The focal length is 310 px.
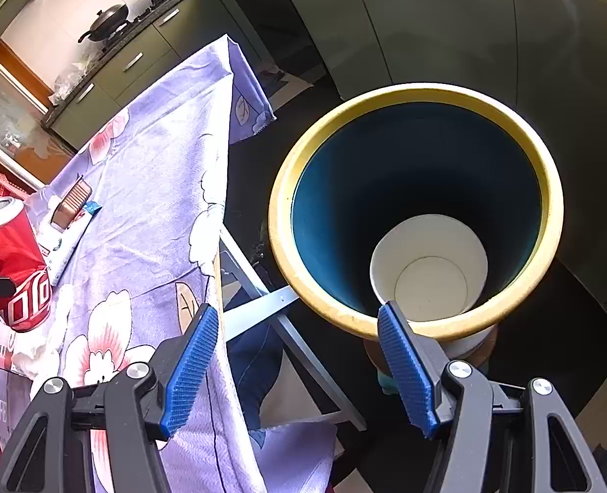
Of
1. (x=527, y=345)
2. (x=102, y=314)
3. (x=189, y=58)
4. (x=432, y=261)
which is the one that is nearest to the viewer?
(x=102, y=314)

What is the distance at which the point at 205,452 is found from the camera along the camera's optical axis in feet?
0.435

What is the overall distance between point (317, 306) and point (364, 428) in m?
0.688

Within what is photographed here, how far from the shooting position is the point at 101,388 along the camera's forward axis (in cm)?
6.7

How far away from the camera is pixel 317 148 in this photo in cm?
28.2

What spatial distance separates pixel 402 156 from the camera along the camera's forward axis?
0.304m

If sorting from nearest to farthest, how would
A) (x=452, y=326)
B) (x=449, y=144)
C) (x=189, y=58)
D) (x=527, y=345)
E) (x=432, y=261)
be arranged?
(x=452, y=326) < (x=449, y=144) < (x=432, y=261) < (x=189, y=58) < (x=527, y=345)

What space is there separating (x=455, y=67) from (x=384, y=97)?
418mm

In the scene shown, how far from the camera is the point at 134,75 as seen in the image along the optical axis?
138.7cm

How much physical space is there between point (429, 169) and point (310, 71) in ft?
3.934

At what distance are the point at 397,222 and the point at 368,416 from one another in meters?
0.611

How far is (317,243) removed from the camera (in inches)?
11.25

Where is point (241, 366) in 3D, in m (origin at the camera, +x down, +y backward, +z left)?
(0.191, -0.454, 0.097)

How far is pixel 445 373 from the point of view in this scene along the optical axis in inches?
2.88

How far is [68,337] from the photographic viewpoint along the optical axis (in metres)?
0.238

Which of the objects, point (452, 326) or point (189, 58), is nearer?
point (452, 326)

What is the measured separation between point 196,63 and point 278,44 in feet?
3.849

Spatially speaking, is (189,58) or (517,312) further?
(517,312)

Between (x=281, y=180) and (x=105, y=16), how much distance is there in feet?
6.590

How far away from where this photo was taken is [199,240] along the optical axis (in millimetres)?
193

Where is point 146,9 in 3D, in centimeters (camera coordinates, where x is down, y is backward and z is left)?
(-162.0, -140.6, 106.5)

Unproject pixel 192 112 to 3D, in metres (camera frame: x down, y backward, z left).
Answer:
(-0.156, -0.315, 0.129)
